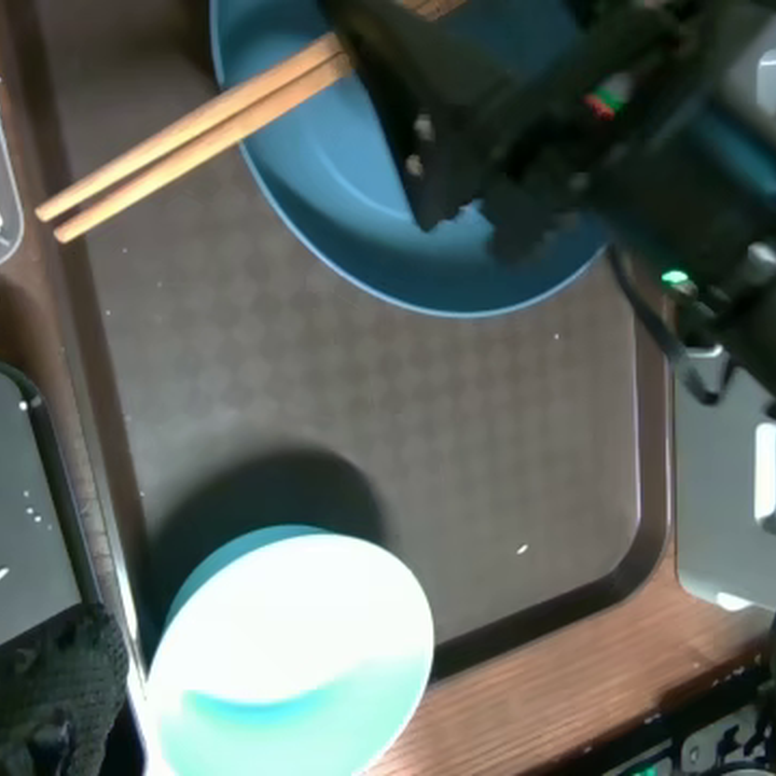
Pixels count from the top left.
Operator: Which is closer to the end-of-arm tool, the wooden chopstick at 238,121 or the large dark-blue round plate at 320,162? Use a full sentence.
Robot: Between the large dark-blue round plate and the wooden chopstick at 238,121, the end-of-arm tool is nearest to the wooden chopstick.
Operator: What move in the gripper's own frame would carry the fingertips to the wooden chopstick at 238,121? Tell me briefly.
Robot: Shift 0.067 m left, 0.050 m up and 0.175 m forward.
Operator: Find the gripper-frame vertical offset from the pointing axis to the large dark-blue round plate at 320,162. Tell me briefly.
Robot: It's 0.027 m up.
